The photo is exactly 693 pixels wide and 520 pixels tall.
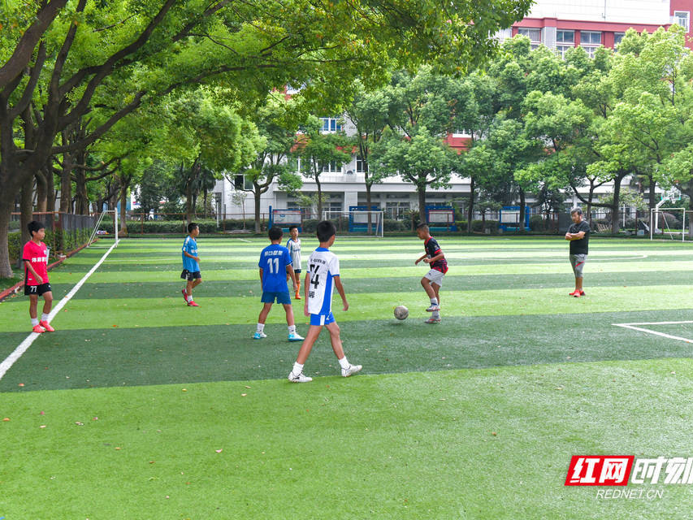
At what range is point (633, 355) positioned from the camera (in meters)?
8.94

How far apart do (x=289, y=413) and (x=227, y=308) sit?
7575 mm

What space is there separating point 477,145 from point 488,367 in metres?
47.0

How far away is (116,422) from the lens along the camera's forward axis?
6.05 metres

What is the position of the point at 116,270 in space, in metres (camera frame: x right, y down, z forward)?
(-7.64, 0.34, 22.62)

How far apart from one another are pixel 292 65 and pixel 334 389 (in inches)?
473

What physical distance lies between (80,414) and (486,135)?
176ft

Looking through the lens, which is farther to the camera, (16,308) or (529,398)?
(16,308)

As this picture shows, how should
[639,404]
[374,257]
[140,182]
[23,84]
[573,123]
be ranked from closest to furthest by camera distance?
[639,404] < [23,84] < [374,257] < [573,123] < [140,182]

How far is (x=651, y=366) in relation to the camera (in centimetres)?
829

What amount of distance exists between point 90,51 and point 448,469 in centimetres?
1530

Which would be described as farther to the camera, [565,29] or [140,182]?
[565,29]

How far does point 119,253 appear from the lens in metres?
32.1

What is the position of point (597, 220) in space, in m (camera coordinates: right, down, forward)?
(22.40, -3.52, 61.76)

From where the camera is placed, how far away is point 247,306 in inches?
547

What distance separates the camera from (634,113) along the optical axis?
144 feet

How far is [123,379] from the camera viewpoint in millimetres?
7642

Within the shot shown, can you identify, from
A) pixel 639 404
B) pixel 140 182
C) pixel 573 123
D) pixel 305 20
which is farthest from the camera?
pixel 140 182

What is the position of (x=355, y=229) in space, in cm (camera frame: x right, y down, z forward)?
(75, -259, 5828)

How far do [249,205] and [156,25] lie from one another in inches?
2083

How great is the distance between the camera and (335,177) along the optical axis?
2660 inches

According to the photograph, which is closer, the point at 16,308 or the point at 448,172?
the point at 16,308

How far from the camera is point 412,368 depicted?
324 inches
